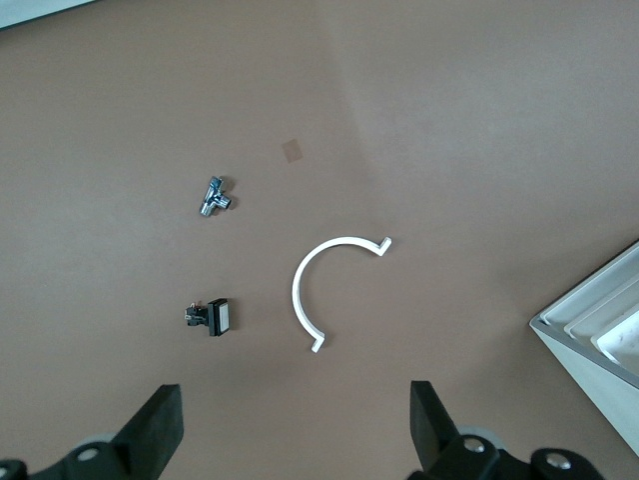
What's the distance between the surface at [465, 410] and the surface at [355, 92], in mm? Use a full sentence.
Measured point to point, the surface at [465, 410] and the surface at [355, 92] are 499 mm apart.
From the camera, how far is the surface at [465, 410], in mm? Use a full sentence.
The surface at [465, 410] is at a depth of 582 mm.
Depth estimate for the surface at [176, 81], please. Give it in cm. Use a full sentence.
The surface at [176, 81] is at a depth of 56.6 cm.
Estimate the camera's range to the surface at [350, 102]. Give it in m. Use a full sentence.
The depth of the surface at [350, 102] is 0.555 m.
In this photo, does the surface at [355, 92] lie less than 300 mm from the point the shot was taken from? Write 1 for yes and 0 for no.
0
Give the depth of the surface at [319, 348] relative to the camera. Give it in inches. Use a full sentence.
From the lens, the surface at [319, 348] is about 23.1 in away.
